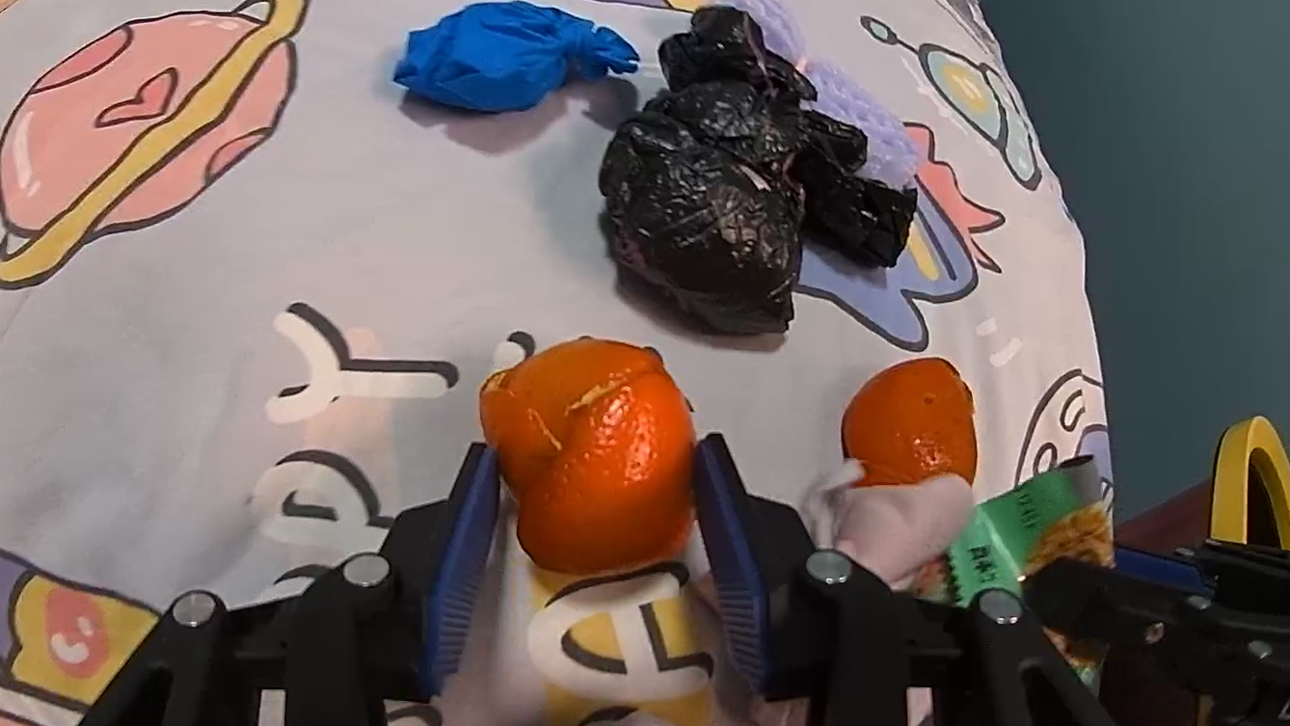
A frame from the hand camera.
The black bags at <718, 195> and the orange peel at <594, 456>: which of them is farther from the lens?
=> black bags
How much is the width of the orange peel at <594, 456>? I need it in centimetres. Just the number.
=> 4.0
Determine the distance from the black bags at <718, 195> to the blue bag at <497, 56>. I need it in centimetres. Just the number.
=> 9.0
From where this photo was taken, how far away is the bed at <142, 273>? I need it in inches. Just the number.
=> 5.8
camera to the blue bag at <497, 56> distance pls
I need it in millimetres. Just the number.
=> 187
